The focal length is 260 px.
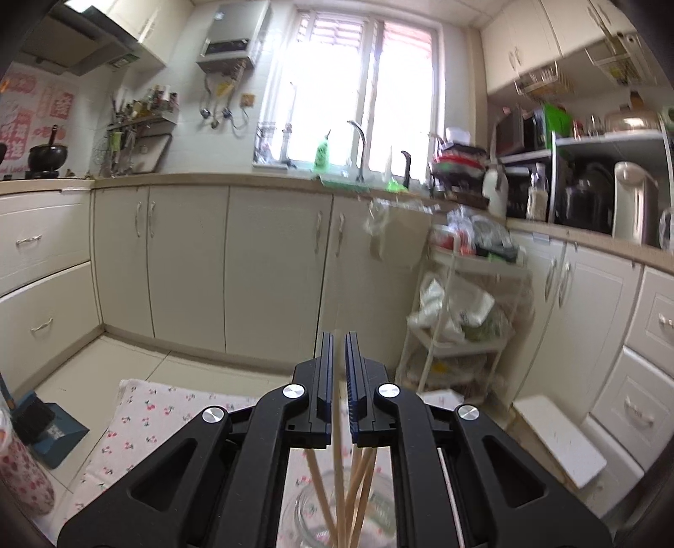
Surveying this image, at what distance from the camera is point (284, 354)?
101.4 cm

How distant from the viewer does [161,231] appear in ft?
2.78

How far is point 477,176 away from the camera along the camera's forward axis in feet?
3.55

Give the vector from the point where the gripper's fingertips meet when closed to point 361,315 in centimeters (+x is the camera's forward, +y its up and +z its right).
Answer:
(83.5, -11.9, 9.7)

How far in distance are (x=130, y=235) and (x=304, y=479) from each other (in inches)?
43.39

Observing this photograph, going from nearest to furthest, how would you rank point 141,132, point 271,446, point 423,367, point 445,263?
1. point 271,446
2. point 445,263
3. point 423,367
4. point 141,132

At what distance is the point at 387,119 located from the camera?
1.41 metres

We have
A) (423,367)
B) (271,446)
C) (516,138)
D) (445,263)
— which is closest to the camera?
(271,446)

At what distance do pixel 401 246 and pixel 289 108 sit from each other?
46.68 inches

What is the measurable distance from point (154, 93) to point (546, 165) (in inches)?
87.40

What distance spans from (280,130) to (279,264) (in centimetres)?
94.7

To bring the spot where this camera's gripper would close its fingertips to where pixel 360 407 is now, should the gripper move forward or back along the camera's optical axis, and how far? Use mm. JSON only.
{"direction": "back", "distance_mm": 57}

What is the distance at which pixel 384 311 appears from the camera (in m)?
0.95

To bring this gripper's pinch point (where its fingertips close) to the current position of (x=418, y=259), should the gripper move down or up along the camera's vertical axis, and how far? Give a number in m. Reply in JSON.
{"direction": "up", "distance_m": 0.084}

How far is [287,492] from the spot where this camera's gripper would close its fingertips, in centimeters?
20.6

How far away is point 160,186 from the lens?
2.632ft

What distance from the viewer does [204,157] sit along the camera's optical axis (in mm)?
1269

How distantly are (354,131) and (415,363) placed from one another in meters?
1.28

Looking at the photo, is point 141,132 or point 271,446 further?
point 141,132

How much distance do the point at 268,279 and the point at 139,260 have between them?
59.0cm

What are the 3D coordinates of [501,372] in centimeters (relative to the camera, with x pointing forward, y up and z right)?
(85.2, -40.3, 67.9)

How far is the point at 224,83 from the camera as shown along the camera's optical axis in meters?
1.14

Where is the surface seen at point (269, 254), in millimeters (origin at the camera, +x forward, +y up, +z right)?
(904, 71, -233)

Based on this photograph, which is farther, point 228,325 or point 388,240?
point 228,325

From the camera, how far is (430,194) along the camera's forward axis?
1257 millimetres

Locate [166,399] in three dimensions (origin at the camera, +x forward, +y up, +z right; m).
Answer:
(0.274, -0.173, -0.234)
